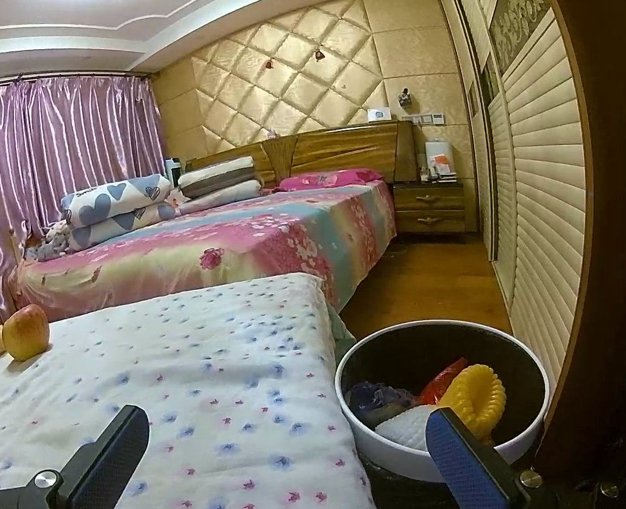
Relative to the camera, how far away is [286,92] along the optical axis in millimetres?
2764

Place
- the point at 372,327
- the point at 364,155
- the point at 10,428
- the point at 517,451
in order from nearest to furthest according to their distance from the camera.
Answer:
the point at 517,451 < the point at 10,428 < the point at 372,327 < the point at 364,155

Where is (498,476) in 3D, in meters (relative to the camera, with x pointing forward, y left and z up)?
(0.058, -0.047, -0.050)

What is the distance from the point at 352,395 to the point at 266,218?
2.748 ft

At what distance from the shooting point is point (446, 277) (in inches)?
67.29

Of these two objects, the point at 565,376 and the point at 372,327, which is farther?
the point at 372,327

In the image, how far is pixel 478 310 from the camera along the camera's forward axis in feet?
4.252

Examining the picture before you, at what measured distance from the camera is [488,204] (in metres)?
1.854

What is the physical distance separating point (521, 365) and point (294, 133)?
2.867 m

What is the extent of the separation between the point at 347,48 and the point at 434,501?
3010 millimetres

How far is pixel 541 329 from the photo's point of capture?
740 millimetres

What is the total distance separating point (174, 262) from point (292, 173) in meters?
2.060

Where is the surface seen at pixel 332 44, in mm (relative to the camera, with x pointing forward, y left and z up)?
(2491, -204, 1845)

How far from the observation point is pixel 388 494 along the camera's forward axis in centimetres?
19.2

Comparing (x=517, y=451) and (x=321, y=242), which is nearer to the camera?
(x=517, y=451)

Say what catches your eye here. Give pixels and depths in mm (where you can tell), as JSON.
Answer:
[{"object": "red wrapper", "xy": [446, 374], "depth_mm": 334}, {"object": "white bin", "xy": [386, 444], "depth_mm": 194}, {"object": "yellow net", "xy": [481, 396]}]

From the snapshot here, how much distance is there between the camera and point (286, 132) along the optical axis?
2.888 metres

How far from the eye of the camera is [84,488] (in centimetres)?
4.8
